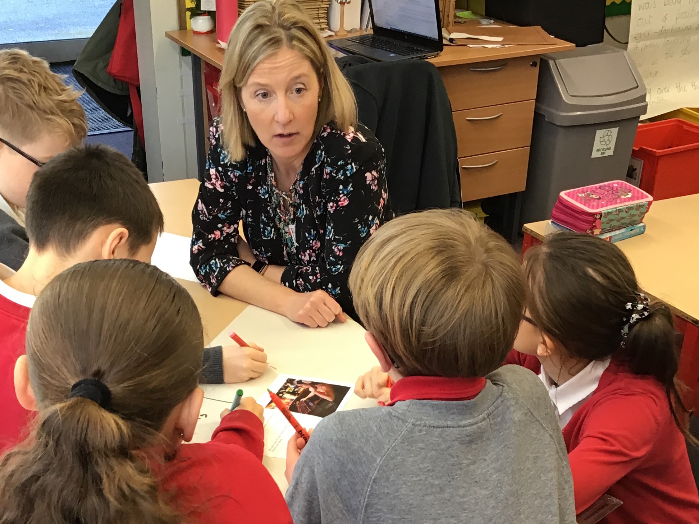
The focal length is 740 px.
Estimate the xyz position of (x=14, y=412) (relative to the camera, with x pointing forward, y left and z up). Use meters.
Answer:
(1.05, 0.48, -0.22)

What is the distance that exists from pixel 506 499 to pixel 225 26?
2510 mm

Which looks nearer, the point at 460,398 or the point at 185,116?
the point at 460,398

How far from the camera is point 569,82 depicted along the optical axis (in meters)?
3.19

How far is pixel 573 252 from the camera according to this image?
1.30 meters

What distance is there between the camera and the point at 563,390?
4.54 feet

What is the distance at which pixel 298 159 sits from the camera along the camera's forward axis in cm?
170

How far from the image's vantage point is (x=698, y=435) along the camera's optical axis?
2.30 meters

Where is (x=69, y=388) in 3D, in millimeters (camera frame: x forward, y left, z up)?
(722, 278, -125)

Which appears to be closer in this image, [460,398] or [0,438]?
[460,398]

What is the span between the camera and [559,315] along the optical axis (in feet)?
4.18

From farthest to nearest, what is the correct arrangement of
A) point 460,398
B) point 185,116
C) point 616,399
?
1. point 185,116
2. point 616,399
3. point 460,398

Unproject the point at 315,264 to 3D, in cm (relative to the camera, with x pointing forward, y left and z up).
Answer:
(174, 8, -1)

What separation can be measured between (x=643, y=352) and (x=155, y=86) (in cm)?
260

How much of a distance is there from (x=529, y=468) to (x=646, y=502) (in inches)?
21.8

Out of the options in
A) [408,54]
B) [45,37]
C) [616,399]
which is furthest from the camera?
[45,37]

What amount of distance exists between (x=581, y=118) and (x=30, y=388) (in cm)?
282

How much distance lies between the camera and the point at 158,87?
10.7 ft

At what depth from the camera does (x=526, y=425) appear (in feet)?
2.93

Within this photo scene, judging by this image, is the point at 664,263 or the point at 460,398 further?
the point at 664,263

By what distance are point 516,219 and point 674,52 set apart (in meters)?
1.34

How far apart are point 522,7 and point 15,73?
96.1 inches

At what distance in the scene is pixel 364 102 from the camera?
7.42 feet
